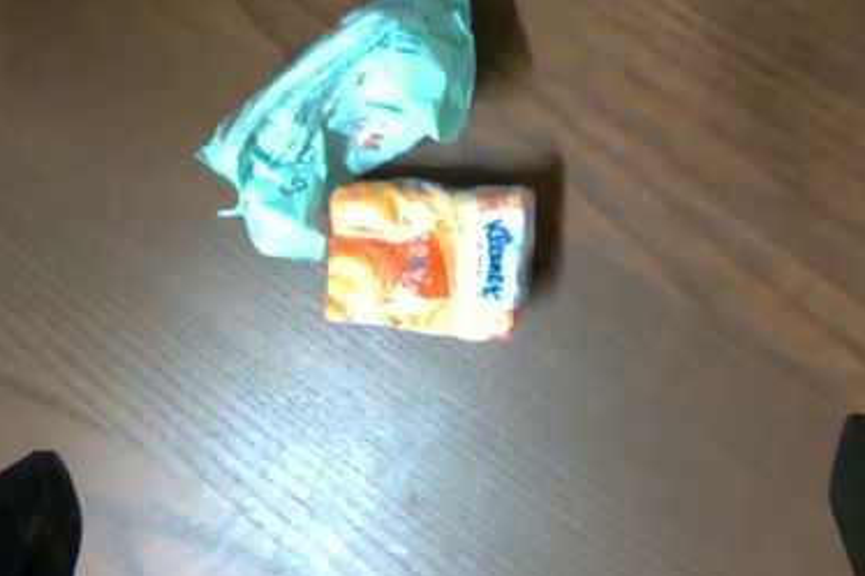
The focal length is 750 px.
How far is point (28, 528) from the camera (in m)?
0.085
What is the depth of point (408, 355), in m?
0.300
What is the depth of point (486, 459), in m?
0.296
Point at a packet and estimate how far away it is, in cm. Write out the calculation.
Pixel: (431, 244)
Endpoints: (332, 253), (526, 266)
Span in the image = √((526 - 332)² + (266 - 253)²) = 194 px
Actual span ≈ 7.0 cm
Depth = focal length · actual span / span in the image = 750 · 7.0 / 194 = 27.1 cm
